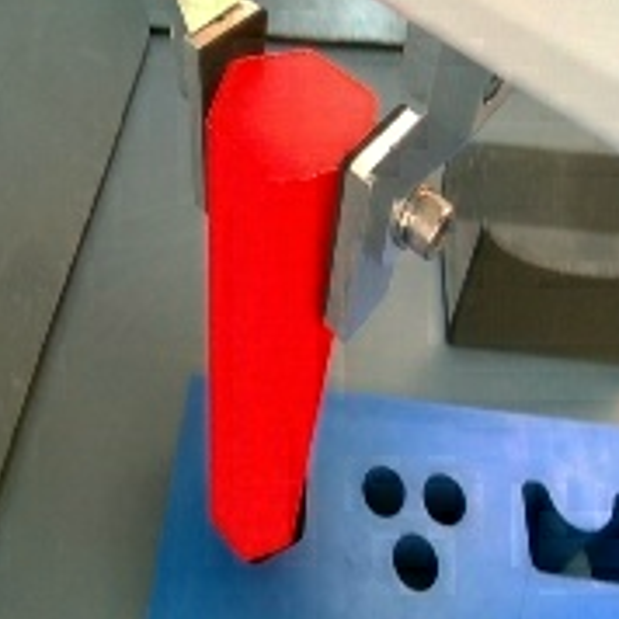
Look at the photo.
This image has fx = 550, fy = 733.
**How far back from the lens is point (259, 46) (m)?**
0.140 meters.

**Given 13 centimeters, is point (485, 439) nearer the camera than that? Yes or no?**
No.

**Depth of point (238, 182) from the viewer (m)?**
0.119 meters.

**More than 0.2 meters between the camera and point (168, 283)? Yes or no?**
Yes.

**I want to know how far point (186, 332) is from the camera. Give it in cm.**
34.0 centimeters.

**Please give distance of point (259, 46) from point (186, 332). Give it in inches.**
8.6 inches.

